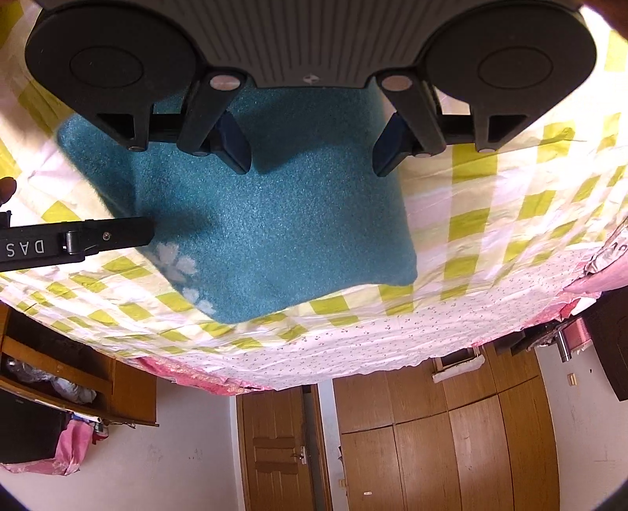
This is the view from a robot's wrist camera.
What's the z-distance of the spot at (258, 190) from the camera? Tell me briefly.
That's 18.3 centimetres.
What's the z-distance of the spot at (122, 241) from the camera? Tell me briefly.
Approximately 16.8 centimetres.
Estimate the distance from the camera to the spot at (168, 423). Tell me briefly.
181.8 centimetres or so.
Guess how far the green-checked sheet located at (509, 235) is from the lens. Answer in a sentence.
The camera is 35.9 centimetres from the green-checked sheet located at (509, 235).
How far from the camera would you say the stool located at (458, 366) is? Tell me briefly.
I'd say 164.2 centimetres.
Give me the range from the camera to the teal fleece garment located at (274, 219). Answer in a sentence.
The teal fleece garment located at (274, 219) sits about 20.2 centimetres away.
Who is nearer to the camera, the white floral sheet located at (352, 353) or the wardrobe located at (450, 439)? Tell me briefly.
Looks like the white floral sheet.
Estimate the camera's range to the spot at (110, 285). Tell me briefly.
Close to 36.2 centimetres.
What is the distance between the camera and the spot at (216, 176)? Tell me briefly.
Somewhere near 17.5 centimetres.
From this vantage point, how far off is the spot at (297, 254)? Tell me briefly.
22.9 centimetres from the camera.
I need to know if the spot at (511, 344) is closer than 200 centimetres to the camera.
yes
